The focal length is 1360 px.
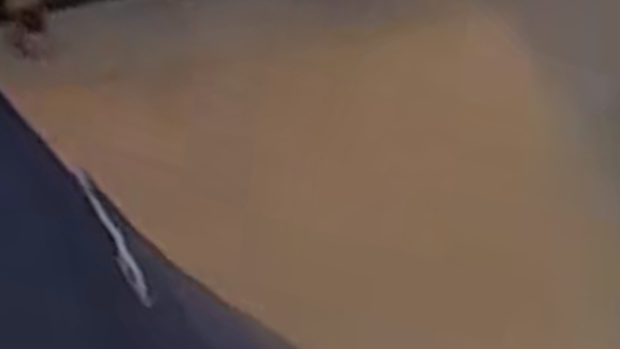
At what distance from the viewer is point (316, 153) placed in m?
1.87

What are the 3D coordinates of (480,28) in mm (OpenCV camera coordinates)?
(253, -217, 2007)

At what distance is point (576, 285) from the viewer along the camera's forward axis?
5.258 feet

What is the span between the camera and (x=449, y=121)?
1872mm

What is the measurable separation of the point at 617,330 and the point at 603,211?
17.5 centimetres

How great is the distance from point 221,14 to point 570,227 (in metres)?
0.68

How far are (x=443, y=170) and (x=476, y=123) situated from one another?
9.8 cm

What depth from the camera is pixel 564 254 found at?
163.7 cm

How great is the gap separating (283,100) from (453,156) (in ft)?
0.95

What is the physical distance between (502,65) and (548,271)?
423 mm

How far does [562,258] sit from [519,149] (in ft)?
0.69

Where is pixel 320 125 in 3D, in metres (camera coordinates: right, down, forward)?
(0.016, -0.068, 1.922)

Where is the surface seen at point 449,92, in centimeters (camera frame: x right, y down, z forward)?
(19.8, -11.6, 192.0)

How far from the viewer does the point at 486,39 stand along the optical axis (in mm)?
1986

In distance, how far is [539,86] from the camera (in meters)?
1.89

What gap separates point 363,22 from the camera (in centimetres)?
205.2

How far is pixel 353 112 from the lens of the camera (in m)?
1.93

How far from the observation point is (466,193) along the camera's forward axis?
5.770ft
